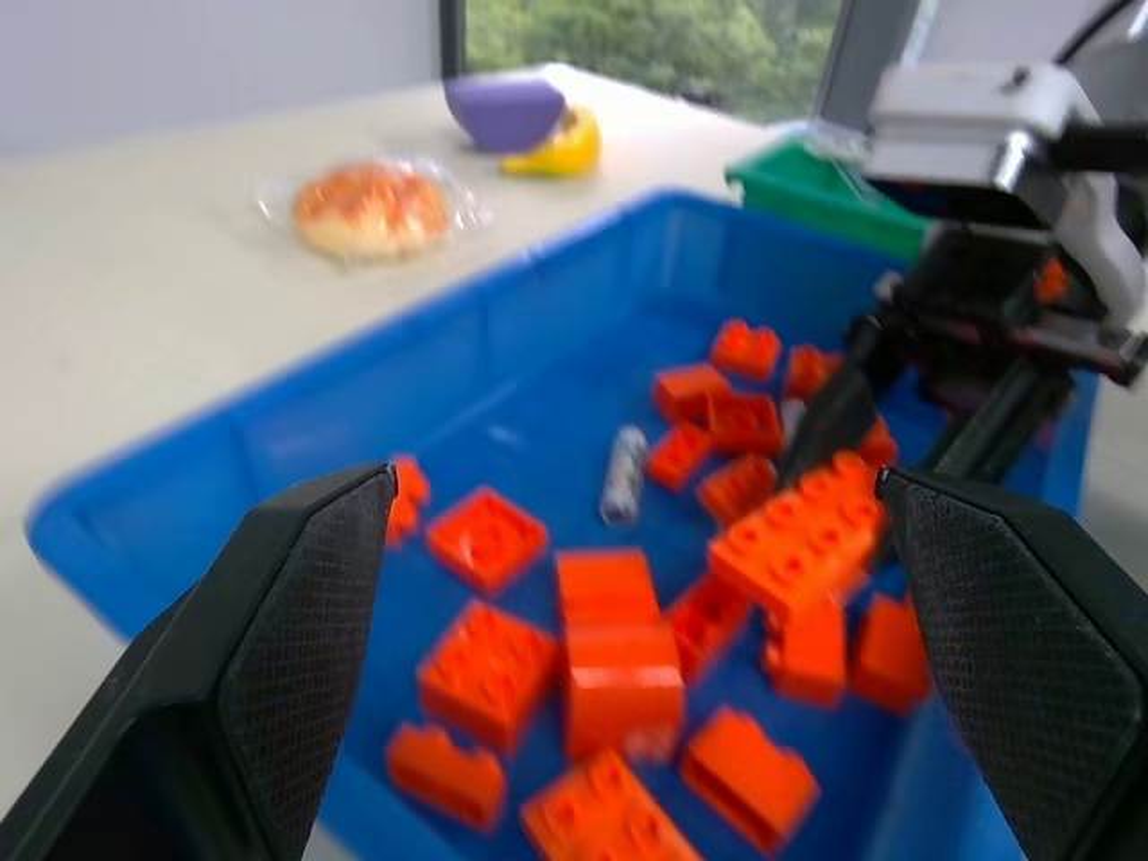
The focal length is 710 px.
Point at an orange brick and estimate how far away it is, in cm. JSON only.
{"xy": [488, 673], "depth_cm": 20.3}
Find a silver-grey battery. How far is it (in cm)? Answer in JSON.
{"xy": [619, 506], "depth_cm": 27.1}
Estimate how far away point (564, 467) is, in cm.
30.0
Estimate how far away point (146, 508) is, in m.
0.20
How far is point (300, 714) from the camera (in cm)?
6.8
